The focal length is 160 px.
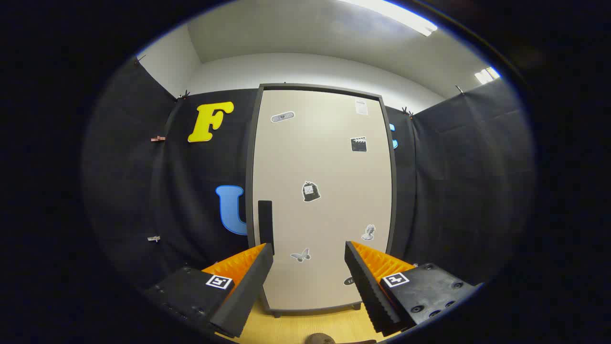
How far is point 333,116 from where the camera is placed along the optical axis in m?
0.396

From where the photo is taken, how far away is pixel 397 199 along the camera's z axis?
100.8 cm

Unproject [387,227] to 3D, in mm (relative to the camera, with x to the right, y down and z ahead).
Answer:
(224, 161, 384)

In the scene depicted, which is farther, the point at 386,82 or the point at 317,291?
the point at 386,82

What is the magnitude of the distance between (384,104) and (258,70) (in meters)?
1.131

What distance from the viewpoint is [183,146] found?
0.722 m

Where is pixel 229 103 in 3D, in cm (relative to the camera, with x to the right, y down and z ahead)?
(-52.9, -56.5, 83.2)

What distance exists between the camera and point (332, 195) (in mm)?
374

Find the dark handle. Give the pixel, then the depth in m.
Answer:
[265, 225], 0.340 m

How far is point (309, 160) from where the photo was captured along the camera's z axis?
37.5cm

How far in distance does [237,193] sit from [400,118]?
142.3 centimetres

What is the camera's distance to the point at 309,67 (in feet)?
3.396

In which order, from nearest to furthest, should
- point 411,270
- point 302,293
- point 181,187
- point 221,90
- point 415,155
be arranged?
point 411,270, point 302,293, point 181,187, point 221,90, point 415,155

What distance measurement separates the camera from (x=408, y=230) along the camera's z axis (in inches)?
39.18

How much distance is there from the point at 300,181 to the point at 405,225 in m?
1.065

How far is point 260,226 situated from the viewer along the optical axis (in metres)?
0.338

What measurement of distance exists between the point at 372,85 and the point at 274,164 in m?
1.392

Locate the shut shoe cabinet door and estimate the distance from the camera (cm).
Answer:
(329, 205), 37.1 cm

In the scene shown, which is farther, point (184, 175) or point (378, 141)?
point (184, 175)
